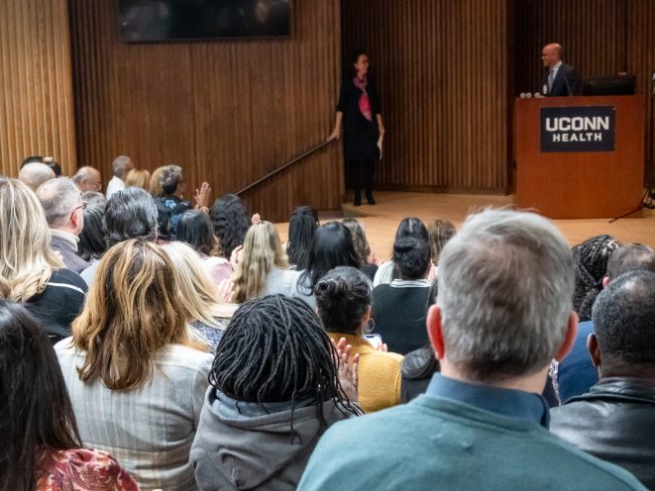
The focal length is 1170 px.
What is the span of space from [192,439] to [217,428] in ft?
1.38

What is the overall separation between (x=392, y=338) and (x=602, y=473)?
9.46ft

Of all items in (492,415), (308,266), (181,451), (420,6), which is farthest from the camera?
(420,6)

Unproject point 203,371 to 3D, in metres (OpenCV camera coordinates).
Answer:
(-0.29, 0.30, 2.75)

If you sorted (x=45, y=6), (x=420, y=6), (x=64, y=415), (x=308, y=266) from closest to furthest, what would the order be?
1. (x=64, y=415)
2. (x=308, y=266)
3. (x=45, y=6)
4. (x=420, y=6)

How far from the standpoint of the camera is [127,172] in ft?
28.4

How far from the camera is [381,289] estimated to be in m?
4.48

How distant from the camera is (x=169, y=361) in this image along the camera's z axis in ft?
9.13

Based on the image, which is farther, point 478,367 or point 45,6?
point 45,6

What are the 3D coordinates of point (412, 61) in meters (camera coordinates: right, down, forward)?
(0.95, -2.05, 13.19)

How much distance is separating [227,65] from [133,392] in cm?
905

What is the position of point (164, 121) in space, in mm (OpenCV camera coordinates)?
(-1618, -1239, 11593)

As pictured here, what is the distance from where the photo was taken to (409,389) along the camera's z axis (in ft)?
10.6

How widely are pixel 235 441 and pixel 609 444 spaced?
730 mm

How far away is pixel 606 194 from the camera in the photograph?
10655 mm

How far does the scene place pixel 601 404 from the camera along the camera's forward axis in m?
2.18

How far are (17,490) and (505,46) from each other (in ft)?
36.7

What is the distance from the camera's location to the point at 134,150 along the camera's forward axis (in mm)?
11646

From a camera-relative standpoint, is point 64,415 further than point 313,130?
No

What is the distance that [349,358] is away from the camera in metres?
3.36

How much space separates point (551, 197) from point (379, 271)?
19.4 ft

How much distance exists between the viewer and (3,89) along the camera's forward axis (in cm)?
1094

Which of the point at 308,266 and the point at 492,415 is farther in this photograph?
the point at 308,266
